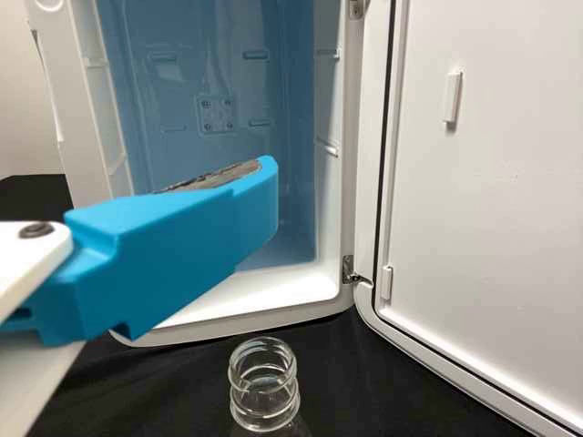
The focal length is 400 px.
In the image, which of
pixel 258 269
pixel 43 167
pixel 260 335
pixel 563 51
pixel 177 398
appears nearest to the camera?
pixel 563 51

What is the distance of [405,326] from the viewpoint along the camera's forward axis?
0.381 metres

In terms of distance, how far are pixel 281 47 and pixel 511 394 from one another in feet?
1.478

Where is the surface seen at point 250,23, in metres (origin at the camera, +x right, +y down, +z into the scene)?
(-0.048, -0.247, 0.503)

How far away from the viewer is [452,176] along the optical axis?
0.306 meters

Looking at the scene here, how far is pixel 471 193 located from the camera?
0.298 metres

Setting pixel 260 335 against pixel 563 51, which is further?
pixel 260 335

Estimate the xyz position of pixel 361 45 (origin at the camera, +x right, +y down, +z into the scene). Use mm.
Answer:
(62, -148, 339)

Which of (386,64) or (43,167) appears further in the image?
(43,167)

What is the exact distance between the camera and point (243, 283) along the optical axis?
0.472 m

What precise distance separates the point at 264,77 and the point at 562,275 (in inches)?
16.13

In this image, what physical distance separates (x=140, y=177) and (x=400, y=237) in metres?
0.347

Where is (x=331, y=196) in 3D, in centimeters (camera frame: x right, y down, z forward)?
(4.6, -2.5, 42.5)

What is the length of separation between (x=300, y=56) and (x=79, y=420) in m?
0.427

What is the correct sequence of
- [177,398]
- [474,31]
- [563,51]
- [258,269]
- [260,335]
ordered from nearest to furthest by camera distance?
[563,51], [474,31], [177,398], [260,335], [258,269]

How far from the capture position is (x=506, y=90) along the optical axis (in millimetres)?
260

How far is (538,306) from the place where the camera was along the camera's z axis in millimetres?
280

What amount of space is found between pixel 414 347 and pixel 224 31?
42.6 cm

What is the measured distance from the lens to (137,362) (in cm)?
40.1

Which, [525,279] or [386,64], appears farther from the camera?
[386,64]

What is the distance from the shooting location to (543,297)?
277mm

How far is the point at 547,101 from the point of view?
9.59 inches

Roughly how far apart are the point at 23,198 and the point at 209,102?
1.979ft
